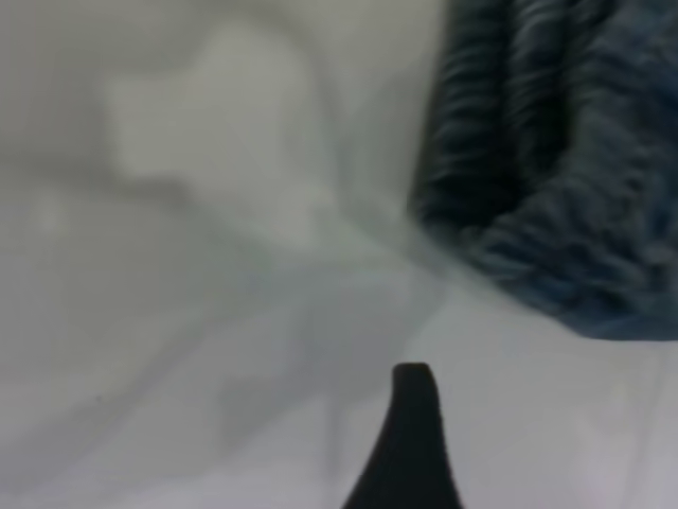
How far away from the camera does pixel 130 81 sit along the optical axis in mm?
123

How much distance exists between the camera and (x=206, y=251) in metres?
0.132

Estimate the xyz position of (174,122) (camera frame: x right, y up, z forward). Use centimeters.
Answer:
(-3.3, 2.7, 12.7)

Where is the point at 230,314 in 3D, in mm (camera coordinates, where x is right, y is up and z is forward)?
(-24, -11, 136)

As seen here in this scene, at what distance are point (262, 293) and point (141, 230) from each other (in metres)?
0.028

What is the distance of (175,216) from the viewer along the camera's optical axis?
12.9cm

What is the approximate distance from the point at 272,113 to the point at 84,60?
3.6 centimetres

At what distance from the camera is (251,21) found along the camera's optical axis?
13.0 centimetres

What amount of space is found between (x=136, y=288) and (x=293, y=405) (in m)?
0.044

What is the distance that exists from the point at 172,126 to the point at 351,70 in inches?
1.58

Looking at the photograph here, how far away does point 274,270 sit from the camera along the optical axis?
0.139 metres

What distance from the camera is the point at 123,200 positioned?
12.5 cm

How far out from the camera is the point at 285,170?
0.137m

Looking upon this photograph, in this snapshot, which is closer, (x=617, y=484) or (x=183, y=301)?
(x=183, y=301)

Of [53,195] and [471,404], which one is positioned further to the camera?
[471,404]

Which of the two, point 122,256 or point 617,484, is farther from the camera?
point 617,484

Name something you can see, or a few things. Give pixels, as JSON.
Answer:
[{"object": "waistband", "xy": [551, 159]}]

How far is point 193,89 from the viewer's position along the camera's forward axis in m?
0.127
